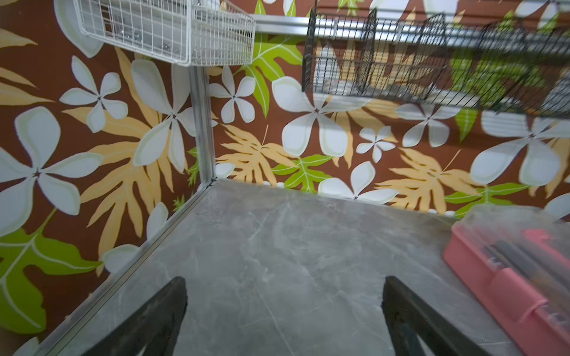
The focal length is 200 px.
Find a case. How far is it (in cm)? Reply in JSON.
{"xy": [508, 271], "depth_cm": 30.0}
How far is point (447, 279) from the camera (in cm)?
38.1
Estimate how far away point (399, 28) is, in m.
0.420
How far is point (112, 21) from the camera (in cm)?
25.2
